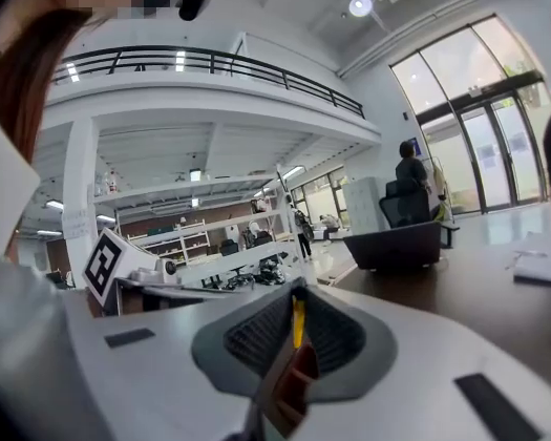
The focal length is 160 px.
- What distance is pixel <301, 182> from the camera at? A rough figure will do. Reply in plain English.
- The camera sees pixel <301, 182> at a depth of 5.5 m.
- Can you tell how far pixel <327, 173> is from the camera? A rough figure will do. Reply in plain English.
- In this image, the depth of pixel <327, 173> is roughly 4.9 m.
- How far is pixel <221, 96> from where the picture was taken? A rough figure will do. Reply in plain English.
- Seen from the camera, pixel <221, 96> lies at a depth of 1.4 m.
